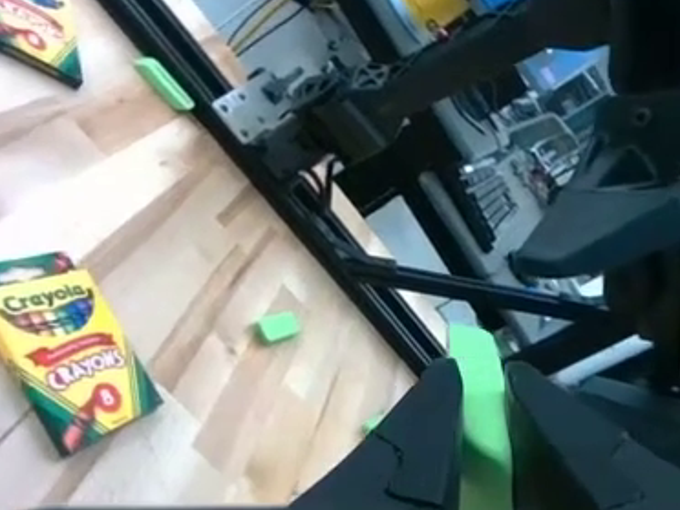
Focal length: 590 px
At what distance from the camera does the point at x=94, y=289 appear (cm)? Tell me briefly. Measured from the camera, the point at x=94, y=289 is 39.1 centimeters away.
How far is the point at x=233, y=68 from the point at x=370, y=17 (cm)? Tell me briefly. The 3D distance between the point at x=233, y=68 and the point at x=370, y=17 comes to 31.2 centimeters.
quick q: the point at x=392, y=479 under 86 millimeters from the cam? yes
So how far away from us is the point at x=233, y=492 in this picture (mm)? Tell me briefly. The point at x=233, y=492 is at a depth of 401 millimeters.
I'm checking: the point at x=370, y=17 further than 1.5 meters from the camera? no
